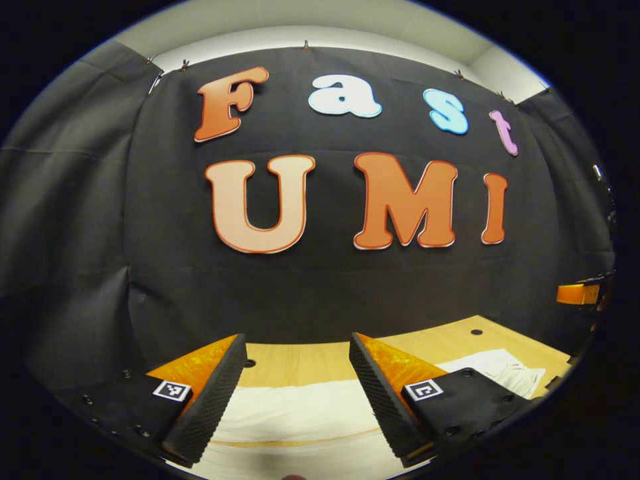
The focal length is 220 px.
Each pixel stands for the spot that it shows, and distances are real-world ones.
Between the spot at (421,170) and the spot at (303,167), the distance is 36.2 cm.
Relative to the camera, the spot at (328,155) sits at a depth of 57.2 cm.
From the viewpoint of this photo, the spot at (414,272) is 63.2 cm away.
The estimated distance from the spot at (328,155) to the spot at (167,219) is 55.6 cm.
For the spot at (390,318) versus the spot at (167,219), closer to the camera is the spot at (167,219).
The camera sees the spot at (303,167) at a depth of 57.3 cm.
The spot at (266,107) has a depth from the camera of 55.0 cm.
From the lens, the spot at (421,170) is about 57.7 cm away.
